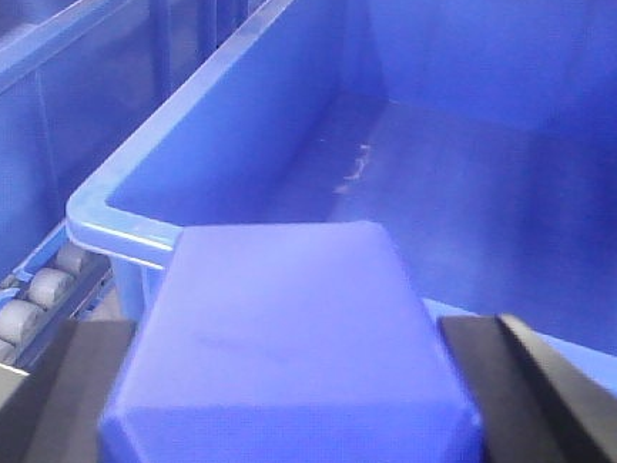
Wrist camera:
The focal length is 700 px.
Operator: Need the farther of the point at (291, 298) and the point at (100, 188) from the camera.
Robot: The farther one is the point at (100, 188).
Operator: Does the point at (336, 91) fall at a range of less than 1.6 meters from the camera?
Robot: Yes.
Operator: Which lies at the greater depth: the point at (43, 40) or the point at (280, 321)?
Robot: The point at (43, 40) is the farther one.
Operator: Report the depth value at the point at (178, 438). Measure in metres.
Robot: Approximately 0.072 meters.
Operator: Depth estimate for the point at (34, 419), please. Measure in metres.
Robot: About 0.084 meters from the camera.
